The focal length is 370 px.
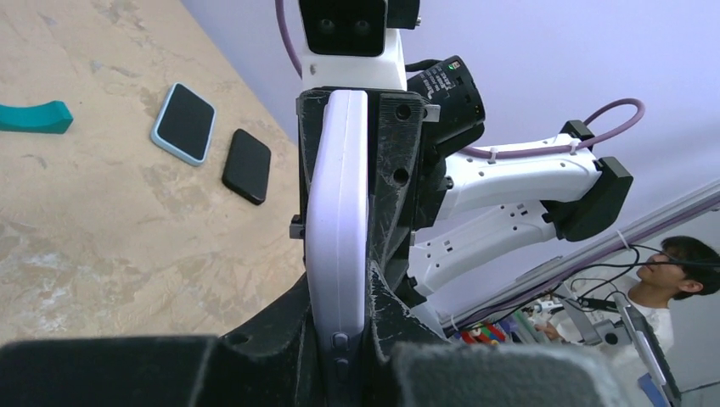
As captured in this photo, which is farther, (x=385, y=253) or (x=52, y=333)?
(x=52, y=333)

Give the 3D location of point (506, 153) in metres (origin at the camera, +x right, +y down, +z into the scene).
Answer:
(0.146, -0.056, 0.377)

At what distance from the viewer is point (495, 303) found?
2.632 ft

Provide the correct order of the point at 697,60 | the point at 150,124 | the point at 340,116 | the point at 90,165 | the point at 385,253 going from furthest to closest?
the point at 697,60
the point at 150,124
the point at 90,165
the point at 385,253
the point at 340,116

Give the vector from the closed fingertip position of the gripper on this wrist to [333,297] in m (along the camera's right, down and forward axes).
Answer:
(0.001, -0.005, -0.069)

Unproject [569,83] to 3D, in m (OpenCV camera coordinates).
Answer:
(0.372, -0.225, 0.661)

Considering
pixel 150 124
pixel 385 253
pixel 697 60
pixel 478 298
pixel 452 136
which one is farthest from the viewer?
pixel 478 298

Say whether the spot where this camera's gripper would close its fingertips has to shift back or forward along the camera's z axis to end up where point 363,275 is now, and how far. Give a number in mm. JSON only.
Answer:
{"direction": "back", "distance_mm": 68}

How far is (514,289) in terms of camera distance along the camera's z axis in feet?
2.566

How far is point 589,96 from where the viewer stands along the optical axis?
65.9cm

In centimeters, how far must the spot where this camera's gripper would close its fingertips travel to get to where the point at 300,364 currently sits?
7.5

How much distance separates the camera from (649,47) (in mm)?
616

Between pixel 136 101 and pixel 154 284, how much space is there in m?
0.274

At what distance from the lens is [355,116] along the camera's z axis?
4.02 inches

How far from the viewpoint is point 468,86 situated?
0.843 feet

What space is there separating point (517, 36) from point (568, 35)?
0.085 m

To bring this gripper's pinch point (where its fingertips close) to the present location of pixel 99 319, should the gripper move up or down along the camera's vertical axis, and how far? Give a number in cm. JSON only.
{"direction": "down", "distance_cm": 7.5}

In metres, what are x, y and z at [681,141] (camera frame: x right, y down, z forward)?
(0.563, -0.117, 0.643)

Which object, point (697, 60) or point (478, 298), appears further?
point (478, 298)

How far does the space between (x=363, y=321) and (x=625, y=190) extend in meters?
0.425

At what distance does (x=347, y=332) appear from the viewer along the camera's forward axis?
84 mm

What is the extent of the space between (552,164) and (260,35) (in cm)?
64.5

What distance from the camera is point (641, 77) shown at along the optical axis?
631 millimetres

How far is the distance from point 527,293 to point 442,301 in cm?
18.7

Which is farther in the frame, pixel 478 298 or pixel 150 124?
pixel 478 298

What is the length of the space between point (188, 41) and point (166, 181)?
1.220 ft

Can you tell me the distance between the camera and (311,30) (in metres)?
0.182
